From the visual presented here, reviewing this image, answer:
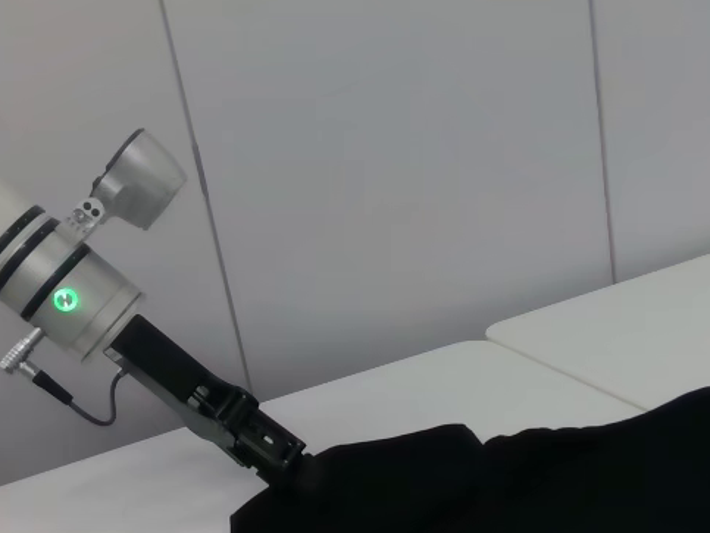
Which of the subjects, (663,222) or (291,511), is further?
(663,222)

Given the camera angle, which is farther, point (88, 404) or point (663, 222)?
point (663, 222)

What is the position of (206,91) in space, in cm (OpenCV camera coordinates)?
(-12.7, -14.9, 76.3)

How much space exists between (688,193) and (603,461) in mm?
485

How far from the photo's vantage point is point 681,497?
0.52 meters

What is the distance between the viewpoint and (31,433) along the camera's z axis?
77.9 centimetres

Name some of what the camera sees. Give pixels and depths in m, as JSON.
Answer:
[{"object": "grey panelled wall", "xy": [404, 135], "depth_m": 0.835}]

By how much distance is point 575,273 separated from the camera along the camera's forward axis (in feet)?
3.08

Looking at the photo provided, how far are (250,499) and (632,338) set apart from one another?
37.2 cm

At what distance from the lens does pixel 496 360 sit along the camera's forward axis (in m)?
0.78

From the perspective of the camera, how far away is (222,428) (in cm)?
53.6

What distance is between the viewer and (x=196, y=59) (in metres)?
0.75

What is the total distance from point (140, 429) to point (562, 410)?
0.38 meters

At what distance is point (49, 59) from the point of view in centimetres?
71.4

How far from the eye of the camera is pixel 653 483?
532 mm

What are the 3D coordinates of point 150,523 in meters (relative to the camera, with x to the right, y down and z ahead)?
(-0.139, 0.175, 0.599)

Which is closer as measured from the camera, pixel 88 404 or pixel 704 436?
pixel 704 436

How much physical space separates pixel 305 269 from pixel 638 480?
38.8cm
